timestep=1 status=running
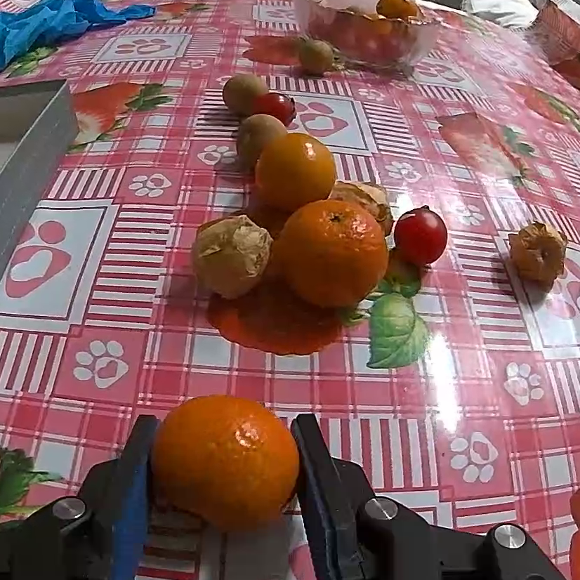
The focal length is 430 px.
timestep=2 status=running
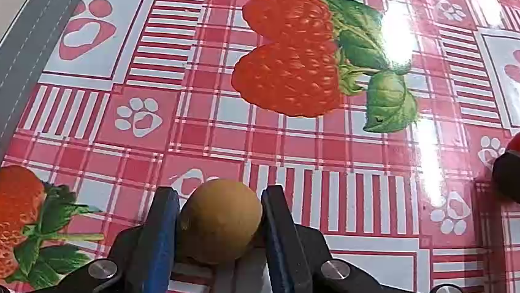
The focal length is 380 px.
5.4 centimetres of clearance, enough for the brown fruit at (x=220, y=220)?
Yes
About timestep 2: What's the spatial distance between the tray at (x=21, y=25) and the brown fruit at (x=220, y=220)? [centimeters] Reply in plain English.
Straight-line distance, the tray at (x=21, y=25) to the brown fruit at (x=220, y=220): 11.1 centimetres.
